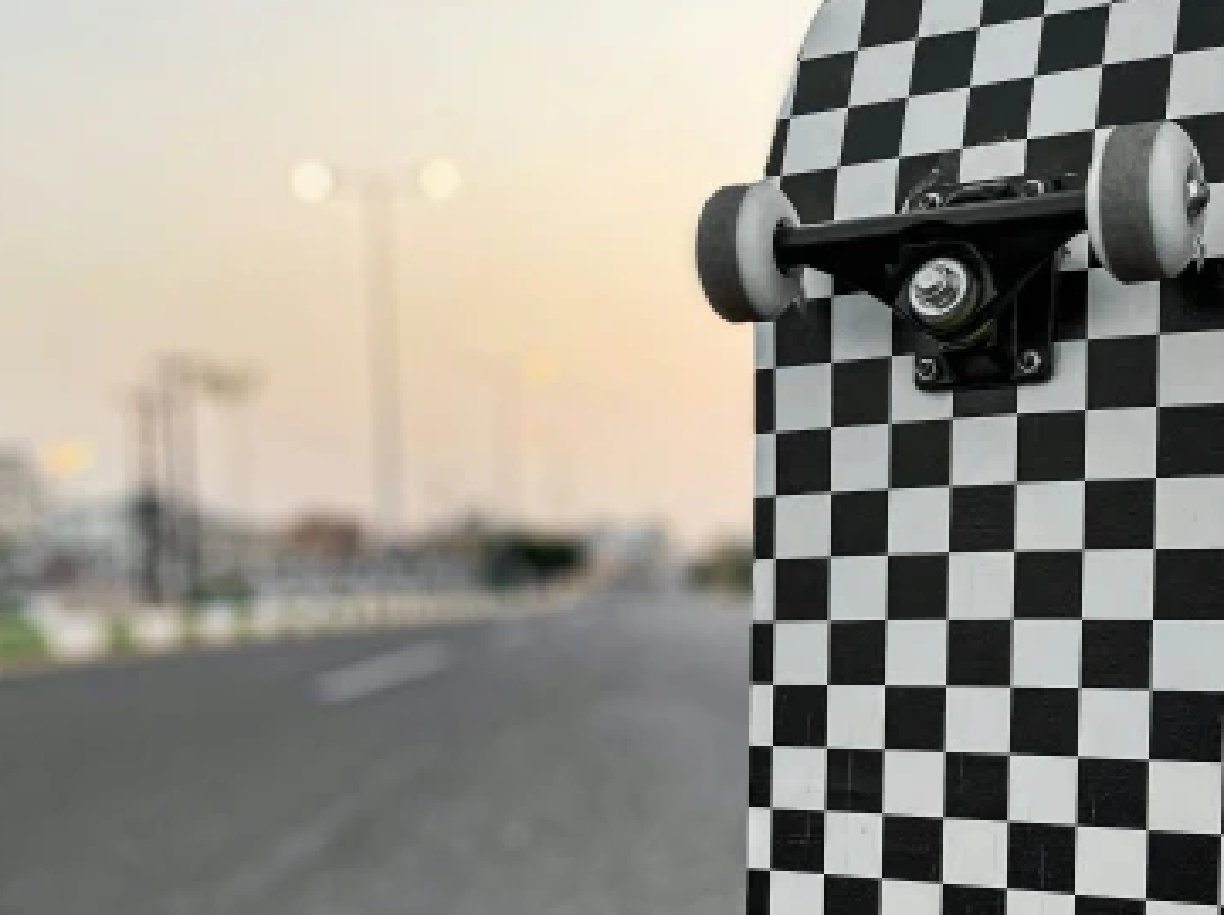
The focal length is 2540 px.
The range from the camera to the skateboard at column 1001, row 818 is 103cm.
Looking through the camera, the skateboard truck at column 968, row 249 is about 99cm away.
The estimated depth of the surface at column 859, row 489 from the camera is 106cm.
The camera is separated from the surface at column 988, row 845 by 103cm.
